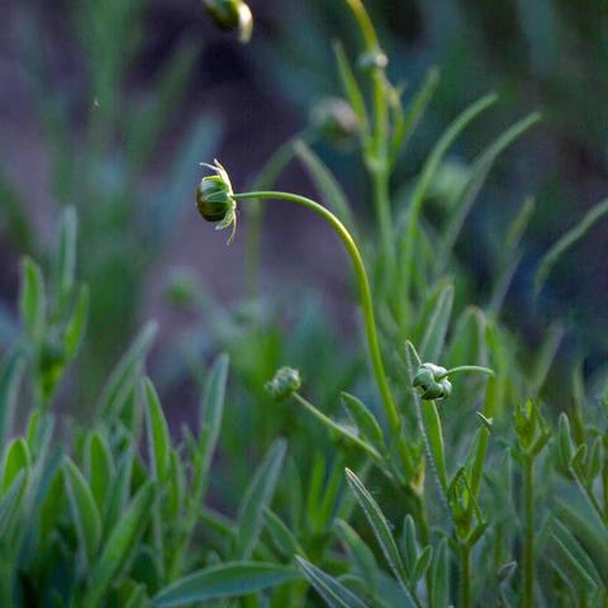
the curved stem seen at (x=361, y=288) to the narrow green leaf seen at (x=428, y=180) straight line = 92mm
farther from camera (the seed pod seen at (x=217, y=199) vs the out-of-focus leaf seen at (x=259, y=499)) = The out-of-focus leaf
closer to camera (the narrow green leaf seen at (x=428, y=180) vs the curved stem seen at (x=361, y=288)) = The curved stem
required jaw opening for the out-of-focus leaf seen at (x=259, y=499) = 6mm
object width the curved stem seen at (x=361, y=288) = 2mm
